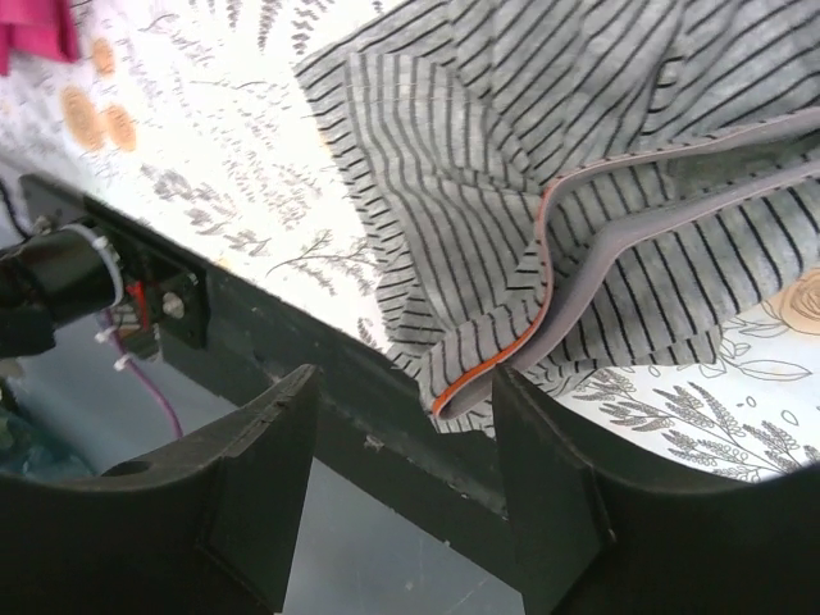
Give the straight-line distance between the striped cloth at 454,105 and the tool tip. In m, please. I'd put it at 0.090 m.
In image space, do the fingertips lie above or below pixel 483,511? The fingertips appear above pixel 483,511 in the photo.
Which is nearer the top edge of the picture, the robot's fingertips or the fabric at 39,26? The fabric at 39,26 is closer to the top edge than the robot's fingertips.
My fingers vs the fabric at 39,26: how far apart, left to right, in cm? For the fabric at 39,26: 20.5 cm left.
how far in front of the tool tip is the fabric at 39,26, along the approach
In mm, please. 217 mm from the fingertips.
